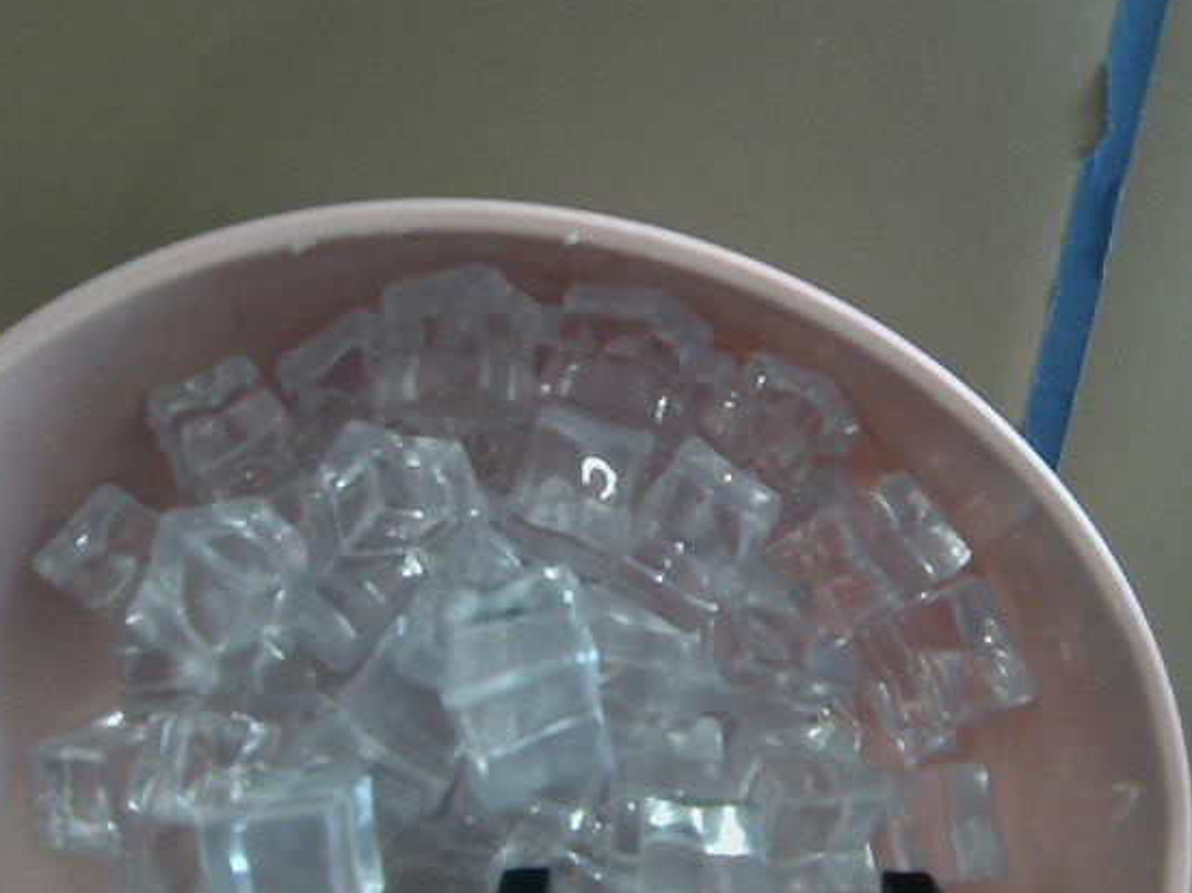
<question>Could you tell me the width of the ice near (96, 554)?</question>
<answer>I'd say 1.5 cm.</answer>
